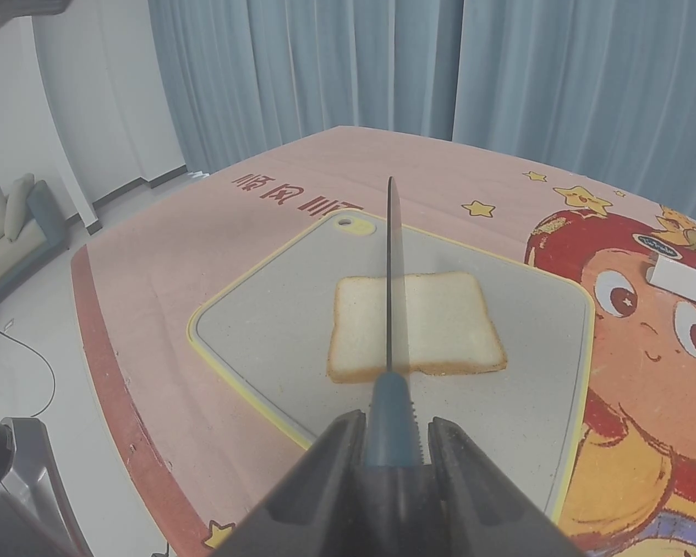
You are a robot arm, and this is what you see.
Find the distance between the spot at pixel column 350, row 70 and the camera. Answer in a sentence.
Answer: The distance between the lens and the spot at pixel column 350, row 70 is 1059 millimeters.
Which is nearest the camera out of the spot at pixel column 456, row 464 and the spot at pixel column 214, row 340? Answer in a sentence.
Answer: For the spot at pixel column 456, row 464 versus the spot at pixel column 214, row 340, closer to the camera is the spot at pixel column 456, row 464.
72 millimeters: is the spot at pixel column 612, row 291 farther than that from the camera? (yes/no)
Answer: yes
For the spot at pixel column 596, row 111 and the spot at pixel column 499, row 167, whose distance to the camera is larger? Answer in a sentence.
Answer: Between the spot at pixel column 596, row 111 and the spot at pixel column 499, row 167, the object deeper in the scene is the spot at pixel column 596, row 111.
Is the spot at pixel column 550, row 424 out past 300 millimeters from the camera? (yes/no)
Answer: no
